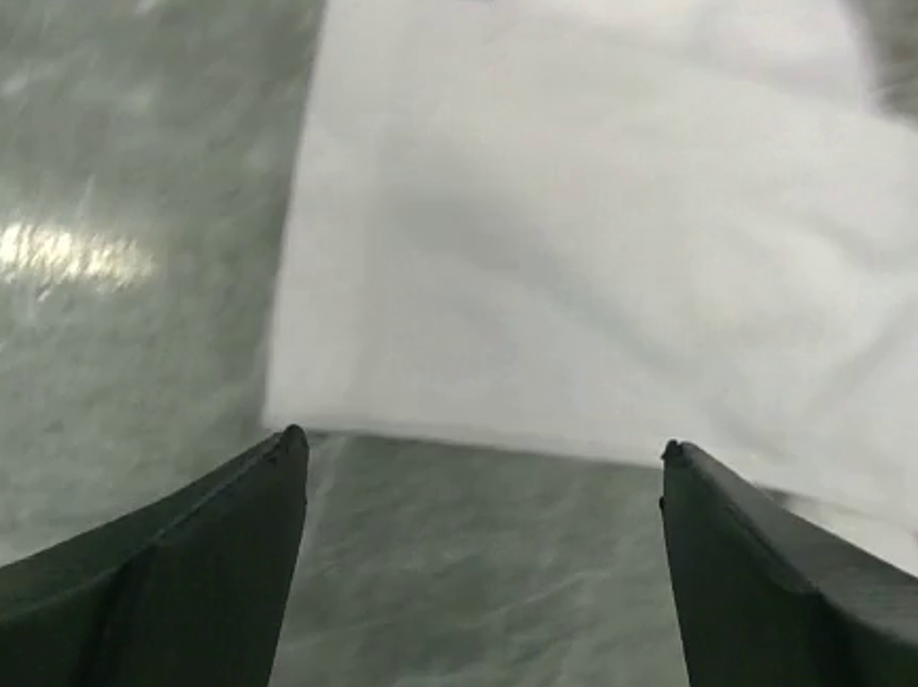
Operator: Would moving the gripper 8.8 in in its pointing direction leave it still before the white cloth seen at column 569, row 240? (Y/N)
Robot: N
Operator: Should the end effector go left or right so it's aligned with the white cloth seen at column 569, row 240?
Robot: right
